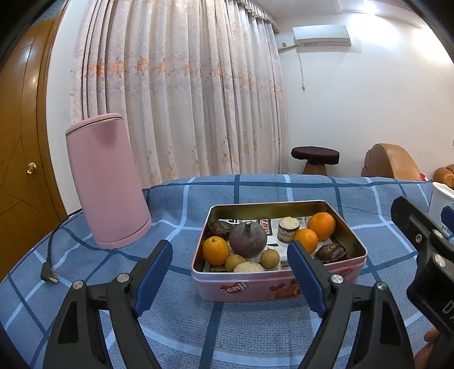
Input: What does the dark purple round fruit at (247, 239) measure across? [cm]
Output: roughly 5 centimetres
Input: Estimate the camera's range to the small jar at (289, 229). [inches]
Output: Maybe 9 inches.
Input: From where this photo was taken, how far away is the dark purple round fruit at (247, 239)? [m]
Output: It's about 0.21 metres away.
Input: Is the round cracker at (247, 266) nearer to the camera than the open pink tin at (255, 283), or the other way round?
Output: Should be the open pink tin.
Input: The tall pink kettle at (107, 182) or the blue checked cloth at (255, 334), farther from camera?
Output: The tall pink kettle is more distant.
